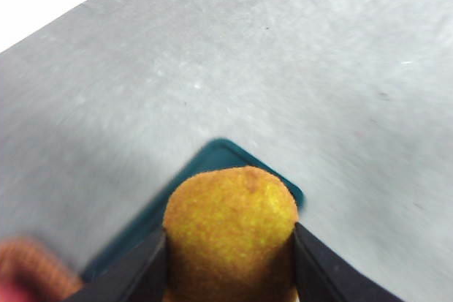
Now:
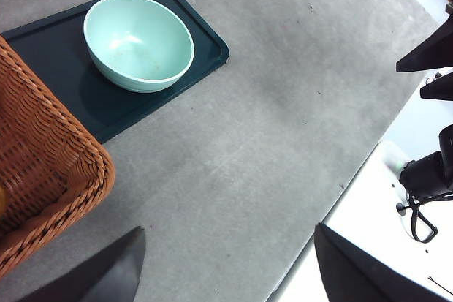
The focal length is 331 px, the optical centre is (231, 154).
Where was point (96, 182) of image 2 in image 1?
out of view
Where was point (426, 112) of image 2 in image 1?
out of view
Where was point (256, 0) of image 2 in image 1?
[319, 113]
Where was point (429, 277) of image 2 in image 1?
out of view
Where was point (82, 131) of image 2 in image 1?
out of view
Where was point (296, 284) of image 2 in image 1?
out of view
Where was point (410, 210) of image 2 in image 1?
out of view
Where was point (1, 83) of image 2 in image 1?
out of view
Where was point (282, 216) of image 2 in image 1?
out of view
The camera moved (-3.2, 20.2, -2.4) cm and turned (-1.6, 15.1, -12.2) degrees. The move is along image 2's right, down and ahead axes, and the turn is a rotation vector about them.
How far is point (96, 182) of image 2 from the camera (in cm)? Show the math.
Match in image 1: out of view, so can't triangulate
Depth: about 28.7 cm
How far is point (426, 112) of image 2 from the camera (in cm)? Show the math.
Match in image 1: out of view, so can't triangulate
Depth: about 64.3 cm
